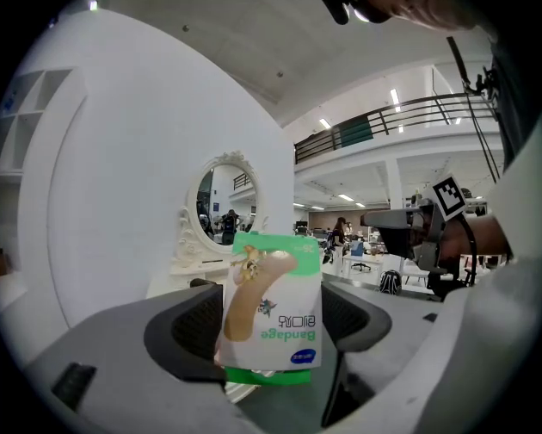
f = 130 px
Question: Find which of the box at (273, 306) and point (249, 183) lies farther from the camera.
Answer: point (249, 183)

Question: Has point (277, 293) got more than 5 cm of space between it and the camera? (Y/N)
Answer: Y

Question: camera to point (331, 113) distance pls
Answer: 384.1 cm

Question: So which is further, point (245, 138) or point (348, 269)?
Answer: point (348, 269)

